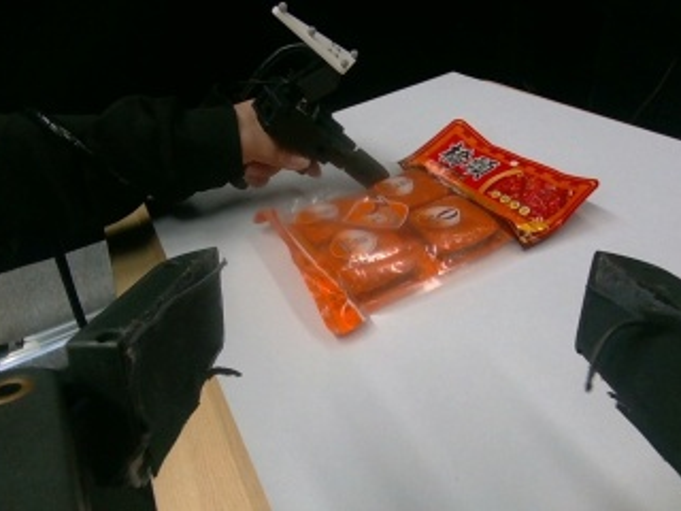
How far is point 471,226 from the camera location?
1.258ft

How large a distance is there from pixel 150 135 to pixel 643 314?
0.403m

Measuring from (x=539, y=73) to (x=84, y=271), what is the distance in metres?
1.659

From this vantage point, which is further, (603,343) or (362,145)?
(362,145)

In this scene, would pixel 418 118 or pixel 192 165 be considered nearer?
pixel 192 165

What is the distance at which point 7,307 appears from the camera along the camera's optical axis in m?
1.461

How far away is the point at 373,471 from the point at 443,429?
1.80 inches

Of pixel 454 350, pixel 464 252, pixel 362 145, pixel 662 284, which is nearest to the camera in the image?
pixel 662 284

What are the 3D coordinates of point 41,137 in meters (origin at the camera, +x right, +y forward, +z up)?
(-0.247, 0.386, 0.098)

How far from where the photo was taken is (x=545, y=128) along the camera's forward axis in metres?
0.520

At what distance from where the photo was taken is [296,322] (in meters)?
0.341

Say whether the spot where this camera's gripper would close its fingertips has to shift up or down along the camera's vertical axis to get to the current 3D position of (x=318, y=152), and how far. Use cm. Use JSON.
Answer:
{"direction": "up", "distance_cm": 10.2}

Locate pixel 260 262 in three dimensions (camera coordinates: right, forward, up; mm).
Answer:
(-69, 403, -6)

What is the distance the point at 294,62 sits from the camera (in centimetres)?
39.9

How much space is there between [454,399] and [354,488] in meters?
0.077

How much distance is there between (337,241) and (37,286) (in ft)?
4.959

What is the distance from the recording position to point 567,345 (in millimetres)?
287

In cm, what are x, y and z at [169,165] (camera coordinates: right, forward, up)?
(-14.9, 40.6, 7.9)

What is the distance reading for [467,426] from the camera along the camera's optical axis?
10.08 inches

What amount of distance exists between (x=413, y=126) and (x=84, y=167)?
367 millimetres

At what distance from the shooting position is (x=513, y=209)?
1.261 ft

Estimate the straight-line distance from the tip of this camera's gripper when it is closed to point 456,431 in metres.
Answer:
0.177

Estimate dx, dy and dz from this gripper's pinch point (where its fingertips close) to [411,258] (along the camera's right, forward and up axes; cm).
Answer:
(4.4, 25.1, 0.6)

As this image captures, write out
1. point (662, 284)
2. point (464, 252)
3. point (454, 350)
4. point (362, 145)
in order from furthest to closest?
point (362, 145), point (464, 252), point (454, 350), point (662, 284)

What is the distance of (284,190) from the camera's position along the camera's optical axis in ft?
1.632

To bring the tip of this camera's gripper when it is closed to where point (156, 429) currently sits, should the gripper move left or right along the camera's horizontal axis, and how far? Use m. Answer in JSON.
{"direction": "left", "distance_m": 0.041}

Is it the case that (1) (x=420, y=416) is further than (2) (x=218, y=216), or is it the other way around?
(2) (x=218, y=216)
